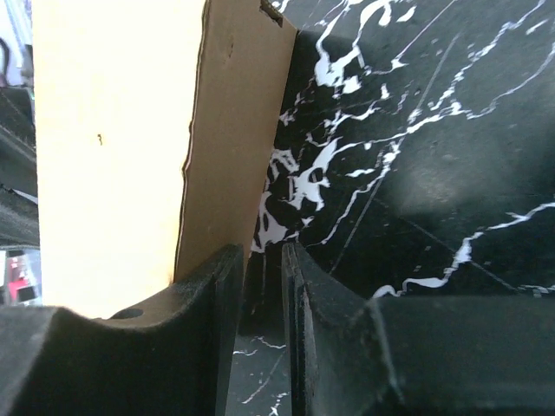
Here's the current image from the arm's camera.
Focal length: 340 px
1. the point at (274, 395) further from lens than the point at (89, 211)
(yes/no)
Yes.
2. Give me the range from the camera to the point at (149, 124). Report lengths in cm. Roughly is fine.
9 centimetres.
3. What's the 3D distance the point at (470, 239) to the point at (274, 395)? Report lengths in cm. Roughly is fine.
15 centimetres.
4. What depth would a depth sensor at the camera report for the point at (401, 149)? Report lengths in cm. Roughly is fine.
13 centimetres.
5. I need to know: is the point at (361, 384) over 2 centimetres from the camera? (yes/no)
Yes.
6. Tell me the distance from the viewpoint to the point at (152, 220). Report lengths in cm. Roughly is fine.
10 centimetres.
7. Need depth of the point at (470, 239) from the camera. Report lengths in cm. Roughly is fine.
12 centimetres.
